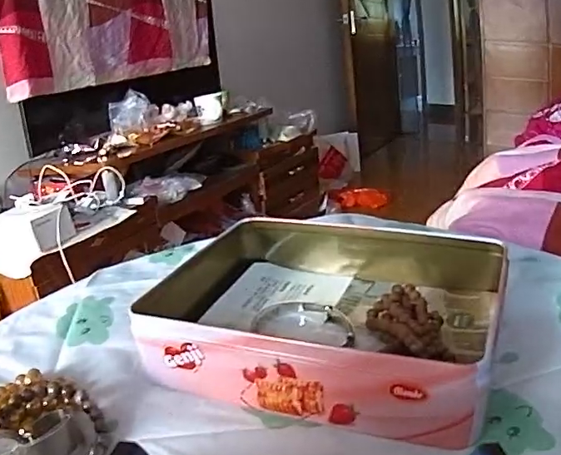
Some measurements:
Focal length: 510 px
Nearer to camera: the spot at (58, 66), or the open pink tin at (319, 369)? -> The open pink tin at (319, 369).
